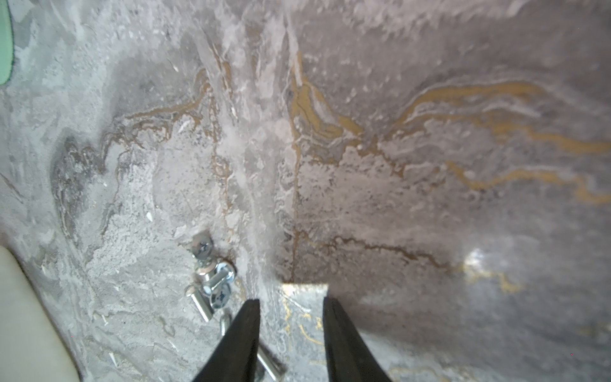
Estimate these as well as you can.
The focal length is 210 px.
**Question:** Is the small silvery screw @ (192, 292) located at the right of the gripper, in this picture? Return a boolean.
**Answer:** false

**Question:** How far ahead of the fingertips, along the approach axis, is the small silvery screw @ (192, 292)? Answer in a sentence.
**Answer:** Depth-wise, along the approach, the small silvery screw @ (192, 292) lies in front of the fingers by 28 millimeters.

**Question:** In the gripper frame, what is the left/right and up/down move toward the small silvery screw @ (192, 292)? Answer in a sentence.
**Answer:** The in-plane displacement from the gripper axis to the small silvery screw @ (192, 292) amounts to 63 millimeters to the left and 25 millimeters down.

